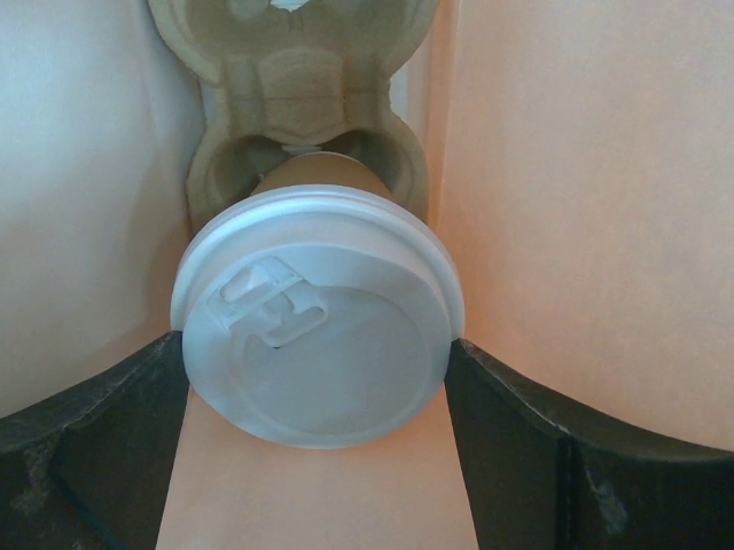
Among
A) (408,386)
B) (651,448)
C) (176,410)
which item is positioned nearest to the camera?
(651,448)

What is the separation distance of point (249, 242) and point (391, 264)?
0.122 feet

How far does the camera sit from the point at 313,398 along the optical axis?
0.148 metres

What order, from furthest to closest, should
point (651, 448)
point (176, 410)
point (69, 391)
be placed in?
point (176, 410) > point (69, 391) > point (651, 448)

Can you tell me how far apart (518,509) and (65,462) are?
0.253ft

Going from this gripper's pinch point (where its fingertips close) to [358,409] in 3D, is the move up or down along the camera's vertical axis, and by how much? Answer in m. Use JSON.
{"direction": "down", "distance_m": 0.021}

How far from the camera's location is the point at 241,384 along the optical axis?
14.4cm

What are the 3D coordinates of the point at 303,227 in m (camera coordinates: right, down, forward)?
(-0.017, -0.012, 0.128)

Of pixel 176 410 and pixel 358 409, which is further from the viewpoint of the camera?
pixel 358 409

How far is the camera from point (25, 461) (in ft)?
0.200

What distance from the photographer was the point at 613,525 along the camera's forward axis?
0.210 ft

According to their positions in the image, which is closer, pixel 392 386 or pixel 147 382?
pixel 147 382

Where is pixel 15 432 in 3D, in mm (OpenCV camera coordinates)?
(-52, 23, 68)

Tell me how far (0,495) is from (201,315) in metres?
0.077

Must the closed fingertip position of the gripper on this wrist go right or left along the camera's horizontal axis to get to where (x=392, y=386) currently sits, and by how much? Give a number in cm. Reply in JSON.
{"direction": "right", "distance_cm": 2.3}

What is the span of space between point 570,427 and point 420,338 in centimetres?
6.2

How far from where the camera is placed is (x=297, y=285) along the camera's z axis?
13.0 cm

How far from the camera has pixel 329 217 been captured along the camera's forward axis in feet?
0.431

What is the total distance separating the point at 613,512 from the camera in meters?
0.063

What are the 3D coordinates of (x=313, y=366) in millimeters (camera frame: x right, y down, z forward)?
(-16, 26, 143)

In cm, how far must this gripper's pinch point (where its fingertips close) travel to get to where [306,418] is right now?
2.5

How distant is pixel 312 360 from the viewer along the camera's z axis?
0.465 feet

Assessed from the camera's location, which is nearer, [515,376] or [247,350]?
[515,376]

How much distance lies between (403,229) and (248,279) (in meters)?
0.043

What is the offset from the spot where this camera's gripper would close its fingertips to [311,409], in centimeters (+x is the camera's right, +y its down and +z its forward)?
(-0.2, 2.1, 0.2)

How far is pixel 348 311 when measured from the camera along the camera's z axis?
135 millimetres
